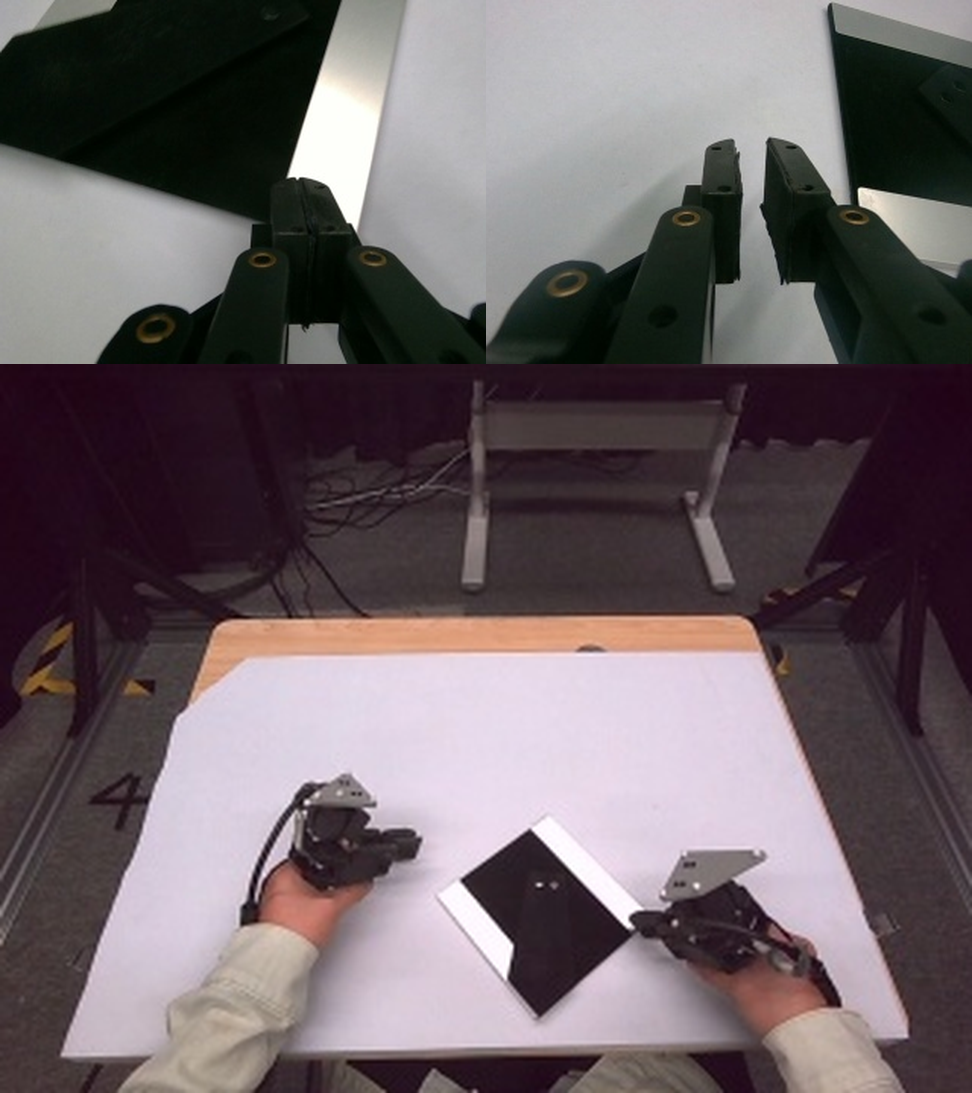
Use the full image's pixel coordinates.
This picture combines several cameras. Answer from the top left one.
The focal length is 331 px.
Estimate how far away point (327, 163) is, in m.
0.130
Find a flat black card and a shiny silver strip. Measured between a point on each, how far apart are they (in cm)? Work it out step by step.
Flat black card: pixel (176, 97), depth ~ 11.6 cm
Shiny silver strip: pixel (347, 106), depth ~ 13.9 cm
Offset across the image ~ 6.5 cm
Depth offset = 13.9 - 11.6 = 2.3 cm
Distance = sqrt(offset across the image**2 + depth offset**2) = sqrt(6.5**2 + 2.3**2) = 6.9 cm
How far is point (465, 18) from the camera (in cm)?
15.5
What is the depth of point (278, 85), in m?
0.123
